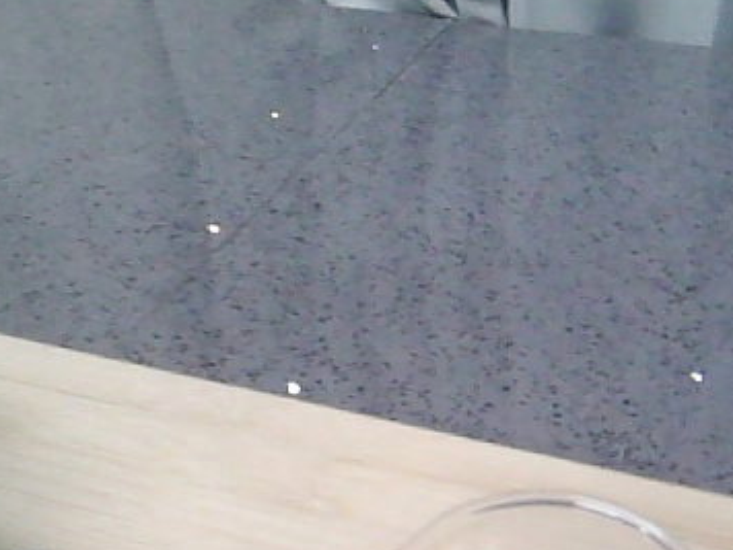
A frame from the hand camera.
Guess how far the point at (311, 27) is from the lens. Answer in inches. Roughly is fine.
It's roughly 22 inches from the lens.
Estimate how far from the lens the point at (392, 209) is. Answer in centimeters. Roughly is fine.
Somewhere near 39 centimeters.
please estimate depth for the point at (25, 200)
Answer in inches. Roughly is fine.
About 16 inches.
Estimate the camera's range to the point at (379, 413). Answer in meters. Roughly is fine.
0.29 meters from the camera.
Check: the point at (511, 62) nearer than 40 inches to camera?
Yep
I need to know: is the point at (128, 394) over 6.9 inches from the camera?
Yep
